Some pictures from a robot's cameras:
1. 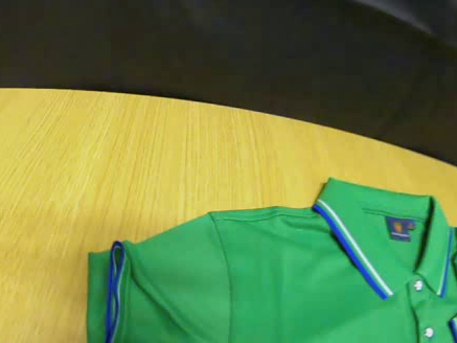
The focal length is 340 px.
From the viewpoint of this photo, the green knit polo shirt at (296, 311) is 0.20 metres away.
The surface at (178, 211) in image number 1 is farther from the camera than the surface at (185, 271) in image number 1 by 0.04 metres.
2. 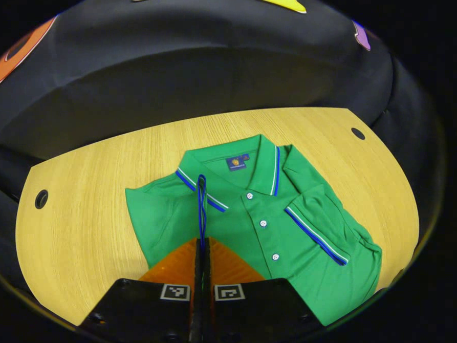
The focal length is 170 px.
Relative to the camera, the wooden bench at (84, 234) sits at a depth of 0.16 metres.
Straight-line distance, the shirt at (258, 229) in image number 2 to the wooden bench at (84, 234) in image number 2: 0.26 metres.
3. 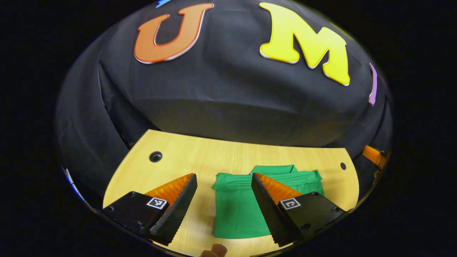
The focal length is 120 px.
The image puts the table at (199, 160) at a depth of 0.33 metres.
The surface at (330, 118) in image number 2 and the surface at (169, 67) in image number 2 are 0.43 metres apart.
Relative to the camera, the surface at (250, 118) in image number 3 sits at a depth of 0.31 metres.
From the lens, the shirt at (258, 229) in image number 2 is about 0.19 metres away.
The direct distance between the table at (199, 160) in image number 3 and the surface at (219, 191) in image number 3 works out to 0.12 metres.
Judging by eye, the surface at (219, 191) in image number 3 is 0.25 metres from the camera.
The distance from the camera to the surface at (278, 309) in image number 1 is 0.20 metres.
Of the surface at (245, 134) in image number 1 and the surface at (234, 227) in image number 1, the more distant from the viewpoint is the surface at (245, 134) in image number 1.
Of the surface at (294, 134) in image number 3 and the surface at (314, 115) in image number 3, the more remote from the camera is the surface at (294, 134) in image number 3.
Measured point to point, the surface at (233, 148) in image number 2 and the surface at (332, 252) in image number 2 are 0.24 metres apart.
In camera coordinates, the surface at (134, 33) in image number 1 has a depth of 0.30 metres.
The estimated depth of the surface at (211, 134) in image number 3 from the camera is 0.38 metres.
